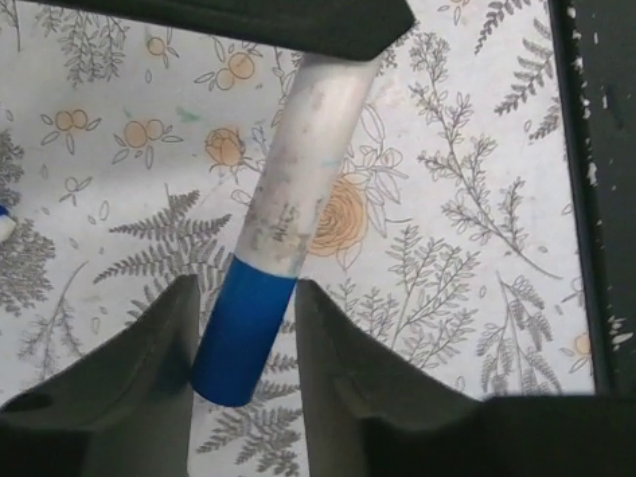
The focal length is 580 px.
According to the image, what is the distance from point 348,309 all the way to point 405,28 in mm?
193

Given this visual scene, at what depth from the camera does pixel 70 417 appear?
0.064 metres

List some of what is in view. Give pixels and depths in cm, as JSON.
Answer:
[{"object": "floral table", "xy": [89, 89], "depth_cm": 26.7}]

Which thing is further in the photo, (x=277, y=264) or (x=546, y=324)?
(x=546, y=324)

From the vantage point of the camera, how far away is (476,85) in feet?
0.880

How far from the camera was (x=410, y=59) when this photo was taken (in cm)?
26.6

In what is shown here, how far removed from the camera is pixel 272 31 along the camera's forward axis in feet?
0.313

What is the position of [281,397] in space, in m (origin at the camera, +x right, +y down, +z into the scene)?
(-0.019, 0.080, 0.294)

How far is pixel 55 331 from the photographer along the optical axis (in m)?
0.288

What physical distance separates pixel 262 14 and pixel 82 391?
0.211 ft

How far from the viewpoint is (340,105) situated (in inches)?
4.31

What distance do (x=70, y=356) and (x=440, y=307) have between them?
189mm

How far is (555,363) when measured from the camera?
0.954 feet

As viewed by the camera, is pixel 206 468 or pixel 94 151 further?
pixel 206 468

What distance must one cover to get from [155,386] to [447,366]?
231 millimetres

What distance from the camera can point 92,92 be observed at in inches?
10.54

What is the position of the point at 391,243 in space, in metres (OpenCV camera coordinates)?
(0.034, 0.002, 0.281)

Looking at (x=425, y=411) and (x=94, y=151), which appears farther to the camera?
(x=94, y=151)
